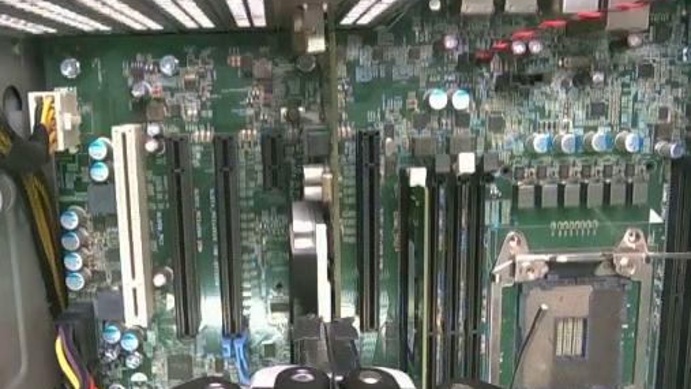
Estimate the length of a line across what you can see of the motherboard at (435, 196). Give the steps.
Actual span ~ 27.7 cm
Edge pixels: (57, 181), (667, 206)
Span in pixels = sqrt((667 - 57)**2 + (206 - 181)**2) = 611 px
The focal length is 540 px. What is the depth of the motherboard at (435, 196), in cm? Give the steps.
Depth = focal length * actual span / span in pixels = 540 * 27.7 / 611 = 24.5 cm
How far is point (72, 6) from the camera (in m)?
0.157
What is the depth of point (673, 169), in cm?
24.2
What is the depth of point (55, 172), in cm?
23.5
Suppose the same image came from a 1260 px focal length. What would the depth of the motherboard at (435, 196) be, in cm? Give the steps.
Depth = focal length * actual span / span in pixels = 1260 * 27.7 / 611 = 57.1 cm
